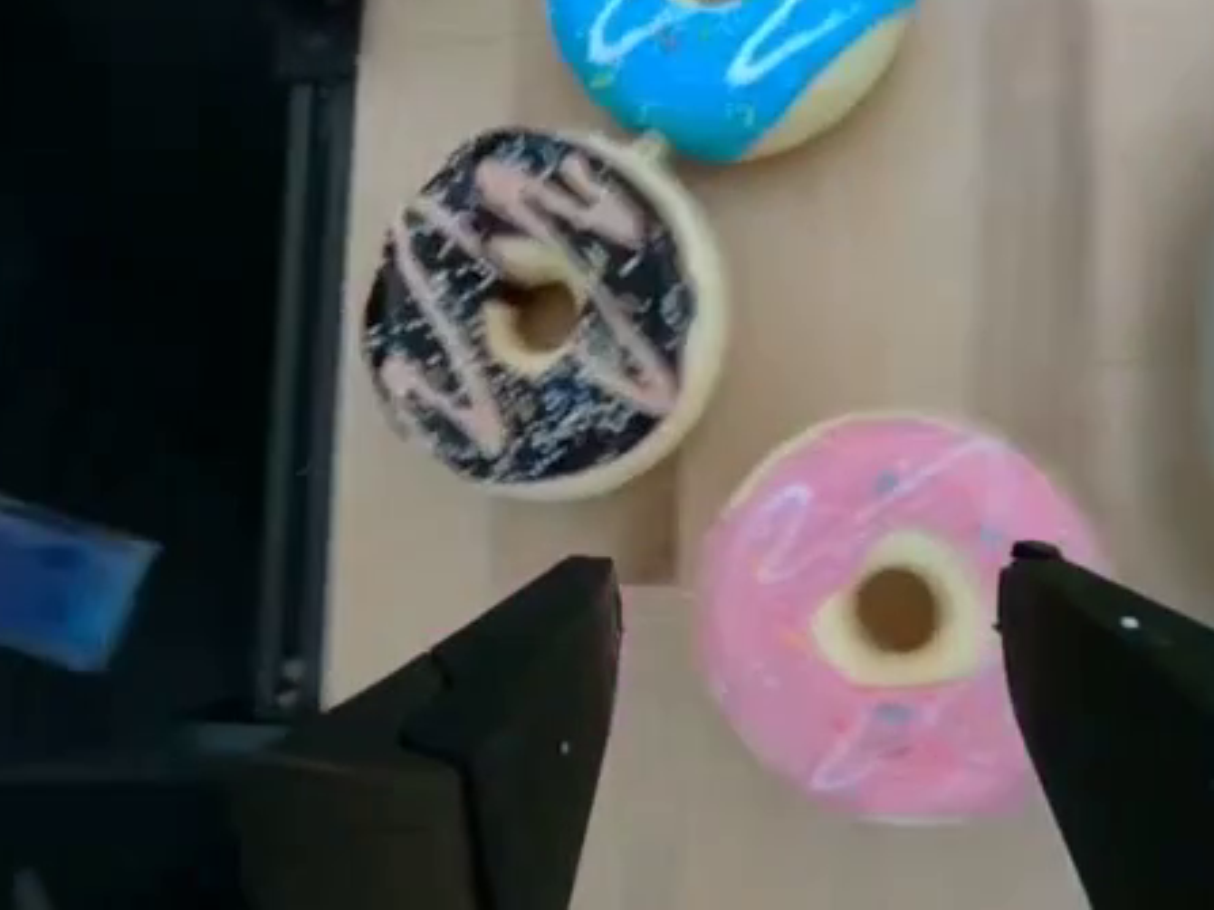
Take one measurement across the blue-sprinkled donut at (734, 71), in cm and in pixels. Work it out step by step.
Real span ≈ 7.2 cm
Edge pixels: (560, 47), (894, 47)
Span in the image = 894 - 560 = 334 px
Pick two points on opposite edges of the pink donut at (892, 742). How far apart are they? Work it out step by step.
Real span ≈ 7.6 cm
Edge pixels: (823, 800), (945, 423)
Span in the image = √((945 - 823)² + (800 - 423)²) = 396 px
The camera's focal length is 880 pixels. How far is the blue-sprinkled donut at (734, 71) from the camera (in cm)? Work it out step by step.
Distance = focal length × real span / span in the image = 880 × 7.2 / 334 = 19.0 cm
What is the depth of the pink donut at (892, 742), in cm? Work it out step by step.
Distance = focal length × real span / span in the image = 880 × 7.6 / 396 = 16.9 cm
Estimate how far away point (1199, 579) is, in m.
0.18
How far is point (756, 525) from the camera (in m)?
0.17
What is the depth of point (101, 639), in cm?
23.4
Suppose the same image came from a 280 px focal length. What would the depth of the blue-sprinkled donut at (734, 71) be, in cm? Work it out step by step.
Distance = focal length × real span / span in the image = 280 × 7.2 / 334 = 6.0 cm
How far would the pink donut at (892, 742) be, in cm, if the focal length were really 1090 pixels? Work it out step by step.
Distance = focal length × real span / span in the image = 1090 × 7.6 / 396 = 20.9 cm
